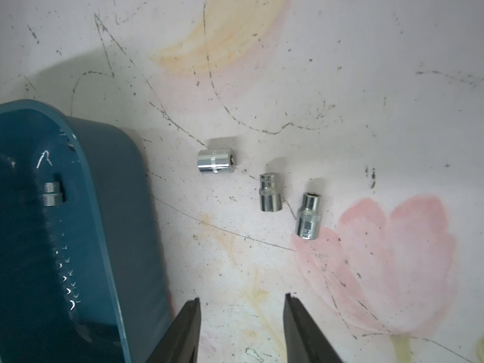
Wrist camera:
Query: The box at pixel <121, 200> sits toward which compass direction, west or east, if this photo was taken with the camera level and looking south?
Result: east
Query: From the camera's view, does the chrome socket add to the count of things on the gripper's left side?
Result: yes
